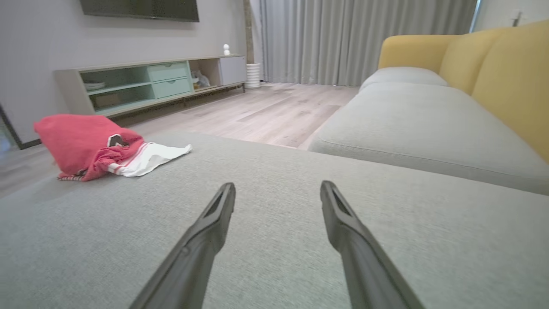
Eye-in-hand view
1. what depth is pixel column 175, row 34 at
92.5 inches
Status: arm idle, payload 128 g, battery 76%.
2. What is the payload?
The payload is 128 g.
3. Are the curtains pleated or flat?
Pleated
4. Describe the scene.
Two dark gripper fingers reach over a grey upholstered surface in a living room, with a crumpled red and white cloth lying to the left. On the right is a sofa with a grey seat and a yellow backrest. In the background are a low cabinet, a wall-mounted screen, a light wood-look floor and grey curtains.
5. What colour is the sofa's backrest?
Yellow
